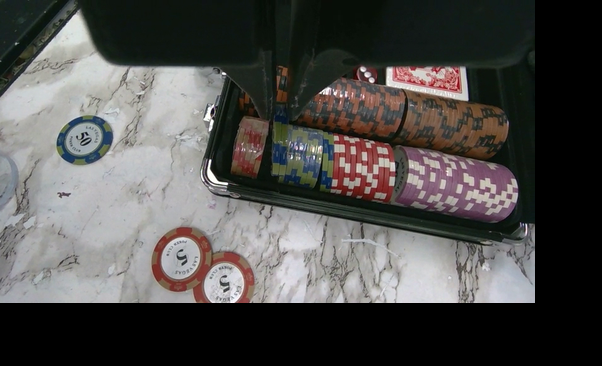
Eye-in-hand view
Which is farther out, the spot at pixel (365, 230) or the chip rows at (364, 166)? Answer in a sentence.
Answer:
Between the chip rows at (364, 166) and the spot at pixel (365, 230), the one that lies farther from the camera is the spot at pixel (365, 230).
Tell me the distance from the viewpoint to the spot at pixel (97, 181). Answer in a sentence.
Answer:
From the lens, the spot at pixel (97, 181) is about 19.8 cm away.
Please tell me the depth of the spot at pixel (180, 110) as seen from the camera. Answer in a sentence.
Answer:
The spot at pixel (180, 110) lies at roughly 22.1 cm from the camera.
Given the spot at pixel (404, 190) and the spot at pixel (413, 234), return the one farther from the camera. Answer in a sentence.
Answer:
Comparing the spot at pixel (404, 190) with the spot at pixel (413, 234), the object at greater depth is the spot at pixel (413, 234).
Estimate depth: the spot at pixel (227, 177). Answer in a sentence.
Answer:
In camera coordinates, the spot at pixel (227, 177) has a depth of 17.0 cm.
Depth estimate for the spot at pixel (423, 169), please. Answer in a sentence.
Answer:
The distance between the camera and the spot at pixel (423, 169) comes out to 16.3 cm.
